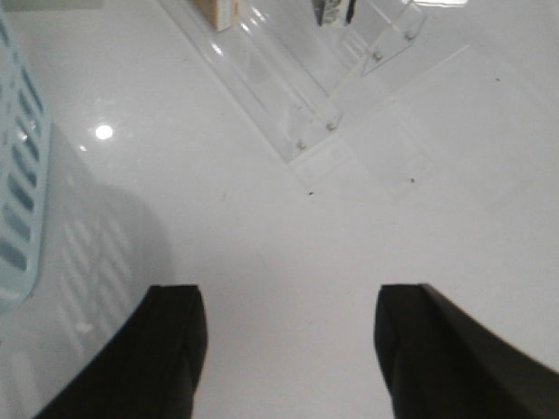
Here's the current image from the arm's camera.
> depth check: the spot at pixel (334, 247) vs the spot at pixel (184, 28), which is farther
[A] the spot at pixel (334, 247) [B] the spot at pixel (184, 28)
[B]
> how far is the spot at pixel (184, 28) from the spot at pixel (52, 272) in real life
[A] 156 millimetres [B] 101 millimetres [C] 241 millimetres
[C]
> Give me the range from the camera to the spot at pixel (414, 337).
[A] 173 millimetres [B] 96 millimetres
[B]
> Kindly provide the distance between the spot at pixel (360, 316) and the spot at pixel (334, 247).
[A] 19 millimetres [B] 55 millimetres [C] 32 millimetres [D] 11 millimetres
[B]
> Give me the depth of the spot at pixel (44, 157).
[A] 1152 millimetres [B] 760 millimetres [C] 330 millimetres [D] 501 millimetres
[C]
> distance camera the spot at pixel (178, 367)
[A] 90 millimetres [B] 51 millimetres
[A]
